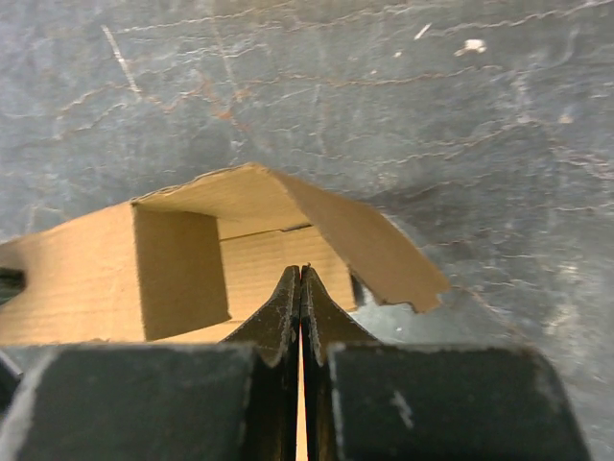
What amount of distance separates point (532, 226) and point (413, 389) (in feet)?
0.462

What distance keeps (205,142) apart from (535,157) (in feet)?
0.570

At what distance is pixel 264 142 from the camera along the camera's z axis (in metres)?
0.207

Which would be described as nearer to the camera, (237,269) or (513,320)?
(513,320)

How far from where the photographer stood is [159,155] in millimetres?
249

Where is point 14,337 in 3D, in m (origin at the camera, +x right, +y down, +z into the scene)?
(-0.131, 0.048, 0.167)

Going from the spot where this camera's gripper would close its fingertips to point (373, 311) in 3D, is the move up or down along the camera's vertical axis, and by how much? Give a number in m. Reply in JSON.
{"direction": "down", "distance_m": 0.021}

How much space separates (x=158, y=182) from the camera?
0.251 meters

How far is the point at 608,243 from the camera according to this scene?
135 millimetres

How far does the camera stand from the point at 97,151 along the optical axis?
284 mm

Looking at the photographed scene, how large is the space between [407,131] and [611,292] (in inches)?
3.92

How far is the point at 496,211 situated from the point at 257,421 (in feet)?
0.467

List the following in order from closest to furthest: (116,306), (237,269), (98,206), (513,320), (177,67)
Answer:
(116,306) → (513,320) → (237,269) → (177,67) → (98,206)

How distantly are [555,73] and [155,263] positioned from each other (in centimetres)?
16.3

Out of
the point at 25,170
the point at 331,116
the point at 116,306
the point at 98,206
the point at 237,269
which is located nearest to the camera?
the point at 116,306

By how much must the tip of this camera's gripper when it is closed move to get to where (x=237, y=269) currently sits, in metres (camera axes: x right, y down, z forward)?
(-0.036, 0.004, 0.065)

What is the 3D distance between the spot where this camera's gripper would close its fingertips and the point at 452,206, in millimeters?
72

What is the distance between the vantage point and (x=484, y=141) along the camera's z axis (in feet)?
0.500

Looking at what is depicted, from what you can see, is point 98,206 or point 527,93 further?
point 98,206

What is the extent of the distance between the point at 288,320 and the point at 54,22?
1.131 ft

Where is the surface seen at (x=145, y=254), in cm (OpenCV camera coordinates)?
(-5.6, 0.8, 13.1)

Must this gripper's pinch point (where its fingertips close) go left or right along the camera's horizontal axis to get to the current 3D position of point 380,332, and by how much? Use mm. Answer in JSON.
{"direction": "right", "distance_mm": 39}

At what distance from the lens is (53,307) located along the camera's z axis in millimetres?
154

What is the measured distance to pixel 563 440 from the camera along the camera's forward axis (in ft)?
0.096

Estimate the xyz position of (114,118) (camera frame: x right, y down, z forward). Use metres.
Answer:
(-0.139, -0.082, 0.271)

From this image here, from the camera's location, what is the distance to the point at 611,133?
0.434ft

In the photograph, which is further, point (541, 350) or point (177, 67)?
point (177, 67)
